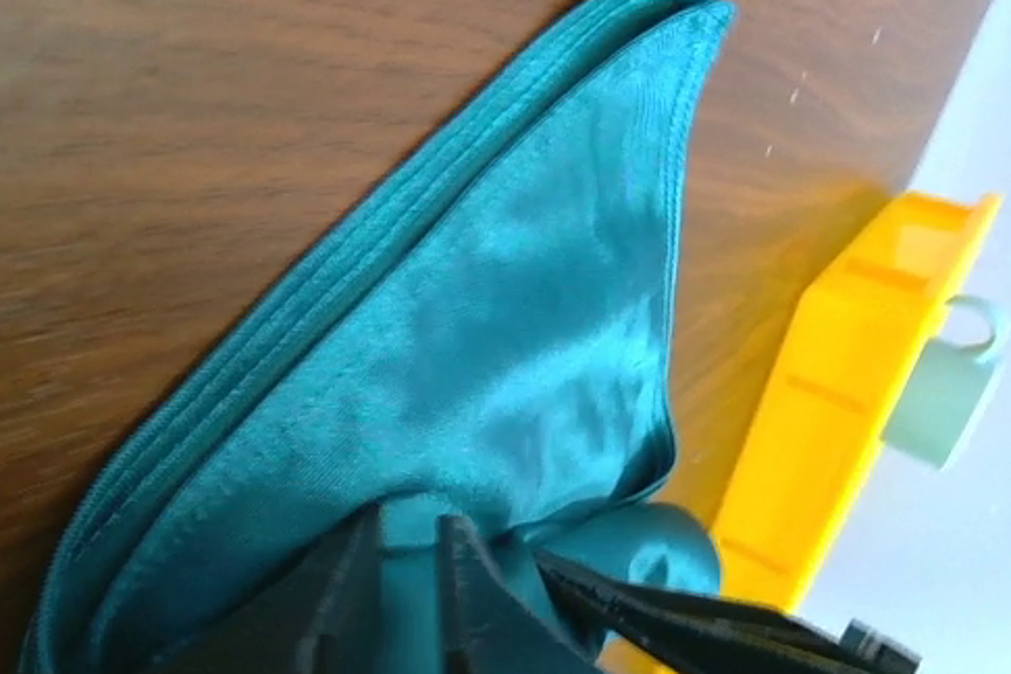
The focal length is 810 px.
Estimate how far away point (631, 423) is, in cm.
23.6
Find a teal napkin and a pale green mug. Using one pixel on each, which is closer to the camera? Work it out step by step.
Teal napkin: at (458, 354), depth ≈ 14.8 cm
Pale green mug: at (951, 383), depth ≈ 52.6 cm
Comparison: 14.8 < 52.6
Closer: teal napkin
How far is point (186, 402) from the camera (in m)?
0.103
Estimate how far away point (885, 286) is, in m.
0.418
